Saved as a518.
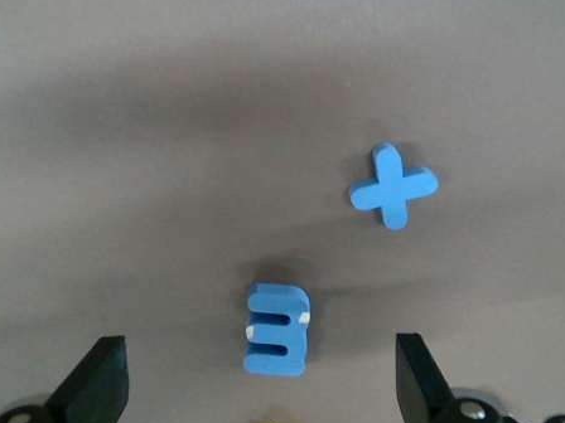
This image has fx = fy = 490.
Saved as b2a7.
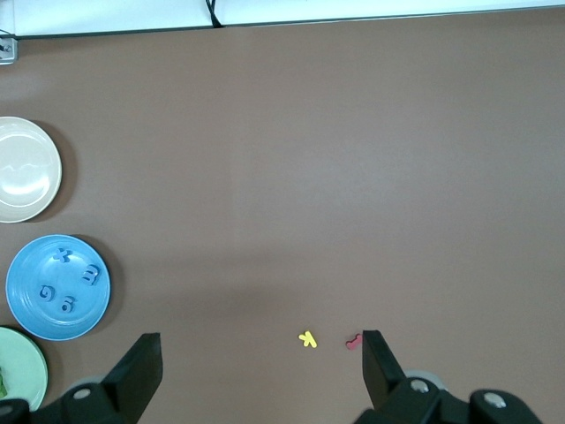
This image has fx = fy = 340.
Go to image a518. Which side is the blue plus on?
Right.

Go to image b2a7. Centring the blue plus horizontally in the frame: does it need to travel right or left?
Right.

